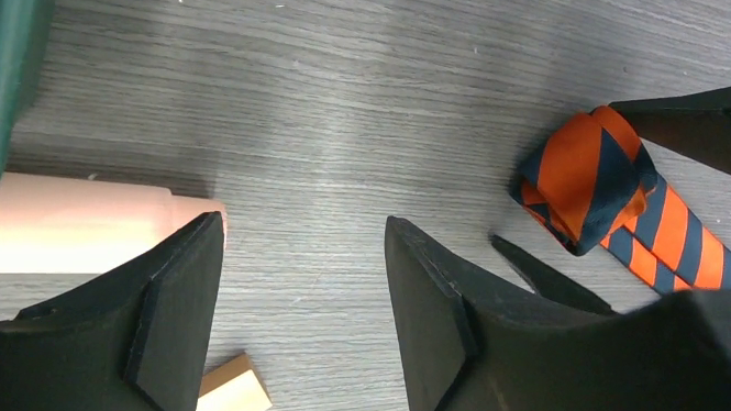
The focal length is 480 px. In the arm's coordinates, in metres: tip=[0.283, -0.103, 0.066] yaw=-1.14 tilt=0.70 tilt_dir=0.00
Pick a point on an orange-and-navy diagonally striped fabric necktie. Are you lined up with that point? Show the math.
Orange-and-navy diagonally striped fabric necktie: pixel (593, 190)
Spot straight below the gripper: (259, 179)
Error right in the picture ~ 0.141 m
Error up in the picture ~ -0.009 m
Picture right, in the arm's axes = (cos(yaw), sin(yaw)) = (cos(-1.14), sin(-1.14)) = (0.418, -0.909)
Picture up, in the arm's axes = (-sin(yaw), cos(yaw)) = (0.909, 0.418)
Move = error right * picture right + error up * picture up = 0.141 * (0.418, -0.909) + (-0.009) * (0.909, 0.418) = (0.051, -0.132) m
Goal = tip + move = (0.283, -0.103) + (0.051, -0.132) = (0.334, -0.235) m
Distance to move = sqrt(0.051**2 + (-0.132)**2) = 0.142 m
Lined up (within 0.02 m)? 0.142 >= 0.02, so no
